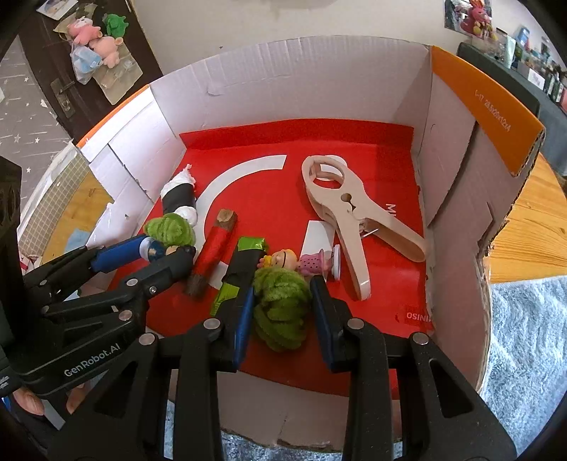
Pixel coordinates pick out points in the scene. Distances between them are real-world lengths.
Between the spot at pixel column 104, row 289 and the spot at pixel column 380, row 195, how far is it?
10.3 inches
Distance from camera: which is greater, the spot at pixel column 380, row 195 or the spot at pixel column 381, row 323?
the spot at pixel column 380, row 195
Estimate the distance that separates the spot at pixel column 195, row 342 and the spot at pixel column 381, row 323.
3.7 inches
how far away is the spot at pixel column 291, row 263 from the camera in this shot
4.9 inches
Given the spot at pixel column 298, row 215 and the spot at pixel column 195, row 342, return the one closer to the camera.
the spot at pixel column 195, row 342
